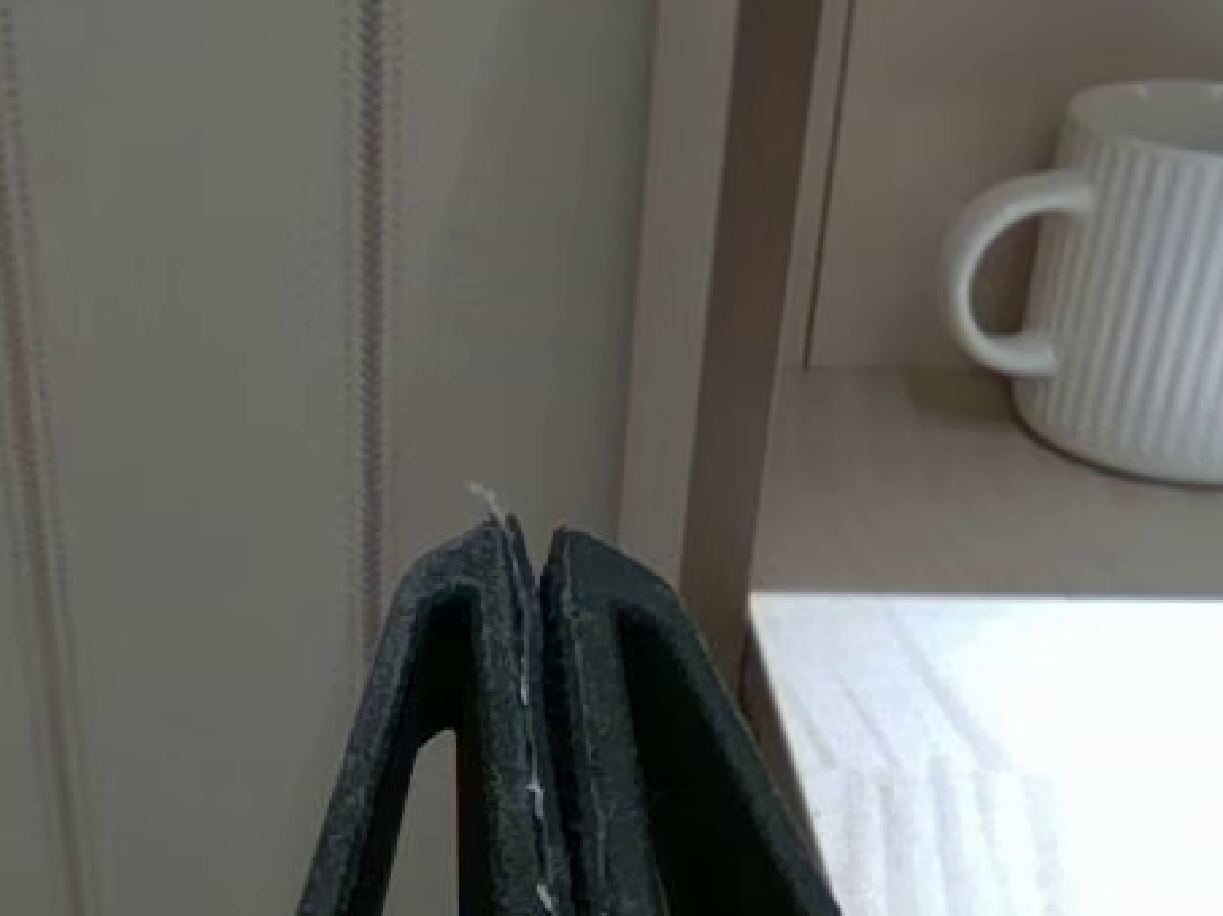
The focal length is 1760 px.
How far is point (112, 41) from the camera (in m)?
0.518
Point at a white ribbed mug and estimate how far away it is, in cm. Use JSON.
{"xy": [1221, 190], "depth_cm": 42.9}
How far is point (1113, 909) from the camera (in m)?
0.333
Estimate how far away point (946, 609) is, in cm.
41.6
